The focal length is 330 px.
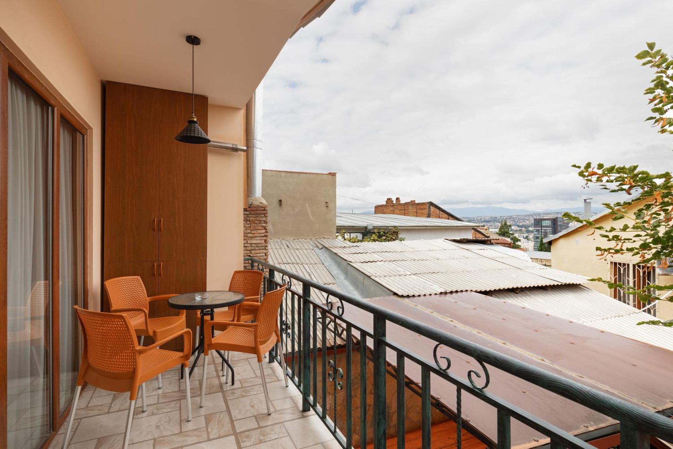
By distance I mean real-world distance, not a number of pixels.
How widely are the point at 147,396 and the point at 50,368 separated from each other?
770mm

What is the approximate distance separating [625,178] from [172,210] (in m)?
4.10

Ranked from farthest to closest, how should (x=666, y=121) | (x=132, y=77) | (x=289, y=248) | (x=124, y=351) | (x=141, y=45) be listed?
(x=289, y=248), (x=132, y=77), (x=141, y=45), (x=666, y=121), (x=124, y=351)

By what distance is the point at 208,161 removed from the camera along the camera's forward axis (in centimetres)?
408

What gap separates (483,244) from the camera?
1044cm

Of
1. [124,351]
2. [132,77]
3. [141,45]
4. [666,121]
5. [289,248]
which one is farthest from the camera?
[289,248]

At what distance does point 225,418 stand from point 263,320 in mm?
707

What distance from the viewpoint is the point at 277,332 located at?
2713 millimetres

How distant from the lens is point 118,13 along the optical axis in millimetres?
2318

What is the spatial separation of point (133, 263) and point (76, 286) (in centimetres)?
81

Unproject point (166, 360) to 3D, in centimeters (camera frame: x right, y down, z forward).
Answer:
(-111, 88, 214)

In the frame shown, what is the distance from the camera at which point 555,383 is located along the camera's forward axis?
0.78 metres

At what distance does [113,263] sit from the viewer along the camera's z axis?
3369 mm

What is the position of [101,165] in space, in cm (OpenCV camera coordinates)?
(-237, -59, 332)

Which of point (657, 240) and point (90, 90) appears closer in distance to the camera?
point (657, 240)

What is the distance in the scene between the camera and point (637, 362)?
3.26 m

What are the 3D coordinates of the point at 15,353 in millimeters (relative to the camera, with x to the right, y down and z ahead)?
(-1600, 644, 1642)

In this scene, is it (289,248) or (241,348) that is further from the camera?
(289,248)

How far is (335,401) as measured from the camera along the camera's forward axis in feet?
6.25

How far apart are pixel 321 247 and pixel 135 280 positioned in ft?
16.4

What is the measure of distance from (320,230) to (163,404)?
7185mm

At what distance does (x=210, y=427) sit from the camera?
85.8 inches
